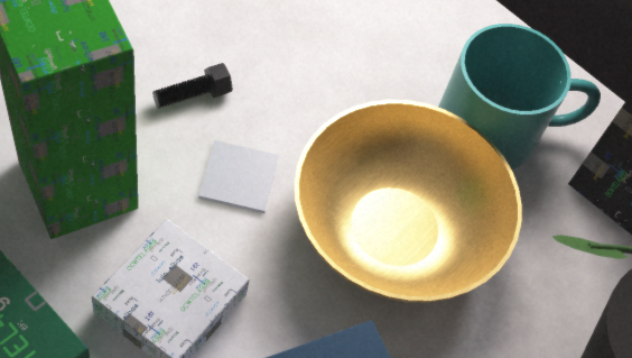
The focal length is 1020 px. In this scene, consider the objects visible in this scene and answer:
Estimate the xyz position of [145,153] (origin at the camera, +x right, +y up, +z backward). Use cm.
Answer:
(-13.8, 2.1, -81.7)

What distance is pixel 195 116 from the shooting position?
842mm

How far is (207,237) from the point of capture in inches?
30.95

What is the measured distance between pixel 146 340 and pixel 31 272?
0.111 m

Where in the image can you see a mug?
(514, 83)

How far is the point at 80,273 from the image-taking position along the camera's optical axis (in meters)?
0.756

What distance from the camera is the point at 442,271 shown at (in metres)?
0.789

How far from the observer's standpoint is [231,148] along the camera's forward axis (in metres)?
0.825

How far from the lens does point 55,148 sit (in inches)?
26.29

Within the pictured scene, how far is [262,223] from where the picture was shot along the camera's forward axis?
79.9cm

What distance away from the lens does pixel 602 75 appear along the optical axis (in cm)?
103.1

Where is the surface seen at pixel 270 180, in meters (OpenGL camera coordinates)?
(-0.036, -0.001, -0.815)

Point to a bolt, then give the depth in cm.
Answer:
(196, 86), 83.5 cm

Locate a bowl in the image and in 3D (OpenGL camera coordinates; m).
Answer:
[407, 201], at (0.073, -0.018, -0.823)
